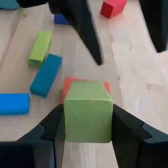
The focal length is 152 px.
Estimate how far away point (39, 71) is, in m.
0.221
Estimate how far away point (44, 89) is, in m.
0.205
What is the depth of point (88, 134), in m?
0.093
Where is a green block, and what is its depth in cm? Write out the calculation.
Location: (88, 114)
Endpoints: (63, 110), (112, 112)
Span in pixels = √((112 − 63)² + (112 − 110)²) = 49 px
Real span ≈ 2.9 cm
Depth = focal length × real span ÷ span in pixels = 152 × 2.9 ÷ 49 = 9.0 cm
